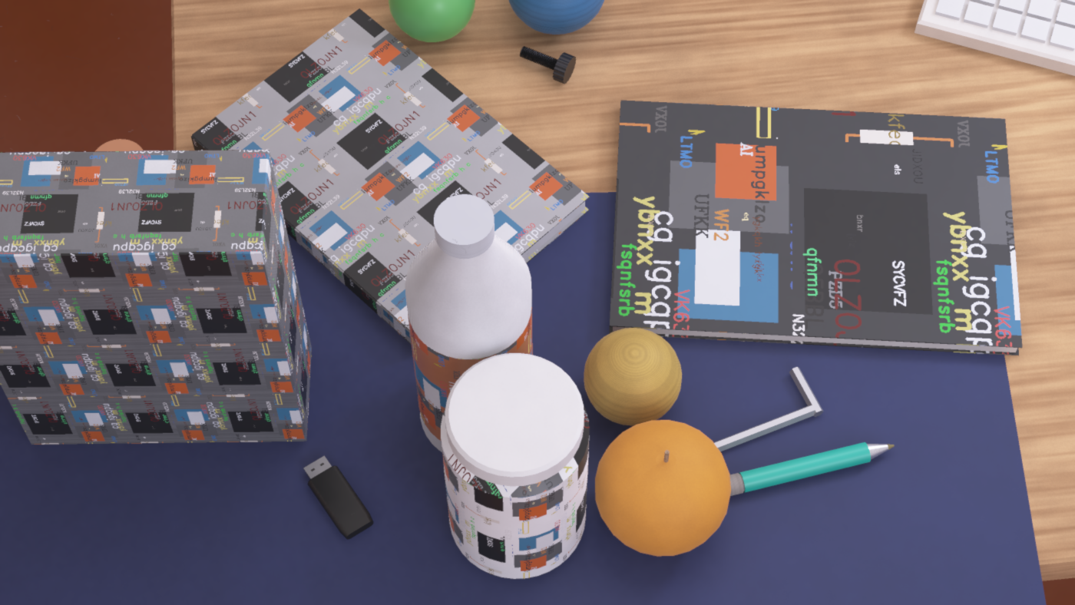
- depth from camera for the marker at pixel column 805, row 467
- about 110.5 cm
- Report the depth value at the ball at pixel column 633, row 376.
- about 108.7 cm
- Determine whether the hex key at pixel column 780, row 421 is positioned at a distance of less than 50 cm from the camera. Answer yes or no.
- no
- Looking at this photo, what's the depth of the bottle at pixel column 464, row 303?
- about 98.2 cm
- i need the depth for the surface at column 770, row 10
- about 128.9 cm
